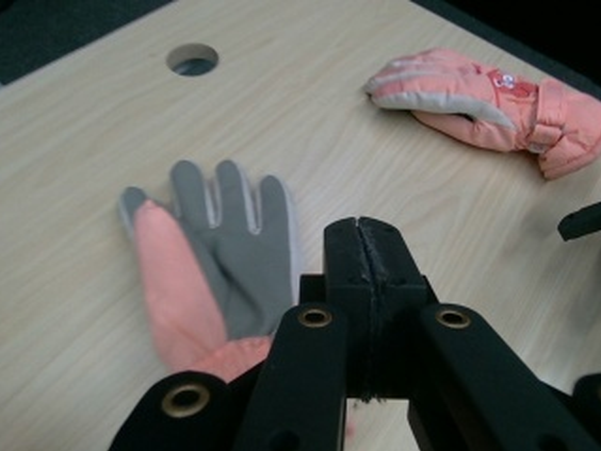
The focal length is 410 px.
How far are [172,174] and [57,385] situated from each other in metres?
0.150

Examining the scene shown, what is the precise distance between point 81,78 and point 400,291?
1.322 ft

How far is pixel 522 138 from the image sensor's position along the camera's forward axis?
0.328 m

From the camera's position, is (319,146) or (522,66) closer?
(319,146)

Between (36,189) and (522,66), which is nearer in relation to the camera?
(36,189)

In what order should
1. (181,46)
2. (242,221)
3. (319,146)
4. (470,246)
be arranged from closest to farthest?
(242,221), (470,246), (319,146), (181,46)

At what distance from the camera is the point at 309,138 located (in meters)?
0.360

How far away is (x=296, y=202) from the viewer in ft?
1.066

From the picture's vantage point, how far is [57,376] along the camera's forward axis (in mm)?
253

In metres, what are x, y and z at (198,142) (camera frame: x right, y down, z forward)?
(-0.085, -0.070, 0.351)

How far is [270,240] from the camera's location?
10.76 inches

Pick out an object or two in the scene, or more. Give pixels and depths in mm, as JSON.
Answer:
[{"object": "grey palm", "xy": [213, 255], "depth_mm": 258}, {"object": "padded pink glove", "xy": [488, 100], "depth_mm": 323}]

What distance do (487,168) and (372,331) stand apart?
32.3 cm

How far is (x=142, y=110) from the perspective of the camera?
0.366 m

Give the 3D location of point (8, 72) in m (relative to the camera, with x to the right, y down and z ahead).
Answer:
(-0.888, -0.465, 1.289)

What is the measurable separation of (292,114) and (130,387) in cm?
25.2

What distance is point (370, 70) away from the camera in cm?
40.8

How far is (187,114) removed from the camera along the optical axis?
0.367 metres
